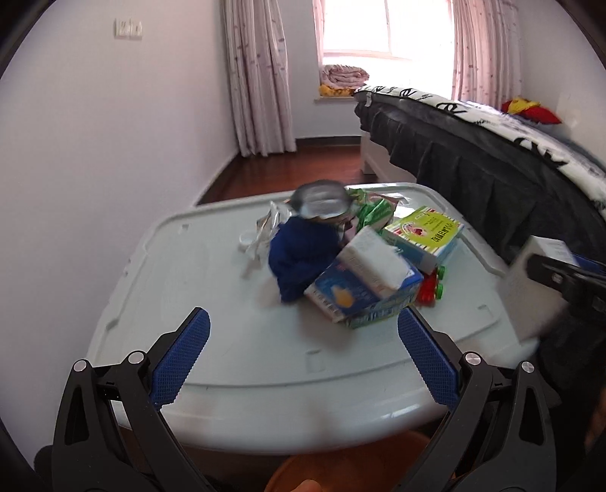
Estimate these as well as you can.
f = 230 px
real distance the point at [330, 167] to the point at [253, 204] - 1.22 meters
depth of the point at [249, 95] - 1.55 meters
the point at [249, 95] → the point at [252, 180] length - 0.78 meters
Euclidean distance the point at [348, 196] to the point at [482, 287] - 0.25 meters
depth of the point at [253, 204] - 0.48 meters
